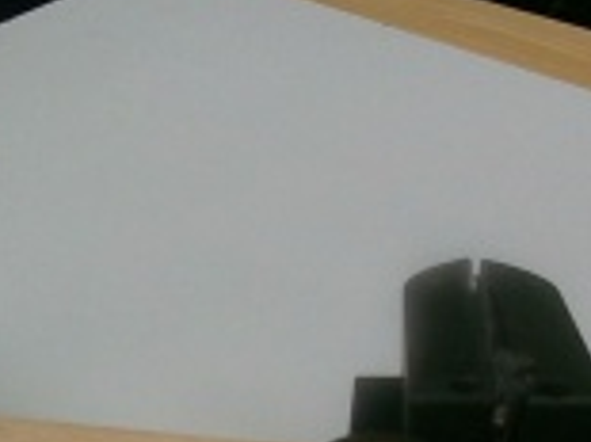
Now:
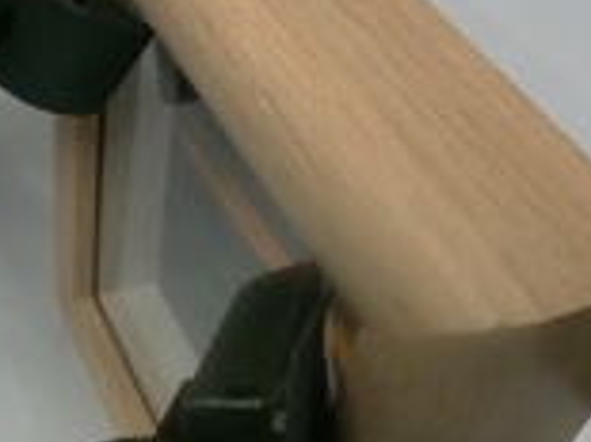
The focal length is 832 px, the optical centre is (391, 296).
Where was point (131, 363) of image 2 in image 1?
out of view
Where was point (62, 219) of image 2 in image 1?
out of view
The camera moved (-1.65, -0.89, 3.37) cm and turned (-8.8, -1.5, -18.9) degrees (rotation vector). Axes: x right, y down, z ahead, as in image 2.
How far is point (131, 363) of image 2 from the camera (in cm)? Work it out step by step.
In image 1: out of view, so can't triangulate
Depth by eye ≈ 18.5 cm
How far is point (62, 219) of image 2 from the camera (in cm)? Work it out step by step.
In image 1: out of view, so can't triangulate
Depth by eye ≈ 17.8 cm
